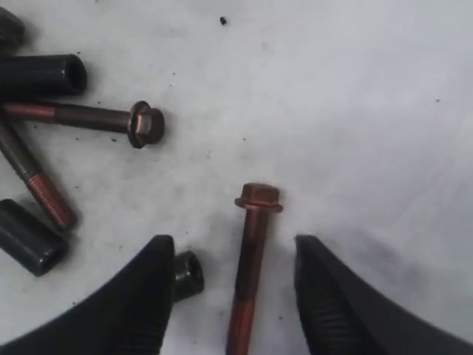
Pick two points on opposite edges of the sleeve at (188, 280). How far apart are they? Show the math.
True size ≈ 1.9 cm
Endpoints: (188, 251), (188, 297)
Apparent size = 297 - 251 = 46 px
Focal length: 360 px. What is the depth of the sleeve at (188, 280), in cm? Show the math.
Distance from the camera = focal length * true size / apparent size = 360 * 1.9 / 46 = 14.9 cm
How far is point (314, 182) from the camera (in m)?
0.162
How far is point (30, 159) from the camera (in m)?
0.170
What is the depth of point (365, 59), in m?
0.161
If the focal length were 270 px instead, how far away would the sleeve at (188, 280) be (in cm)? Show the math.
Distance from the camera = focal length * true size / apparent size = 270 * 1.9 / 46 = 11.2 cm
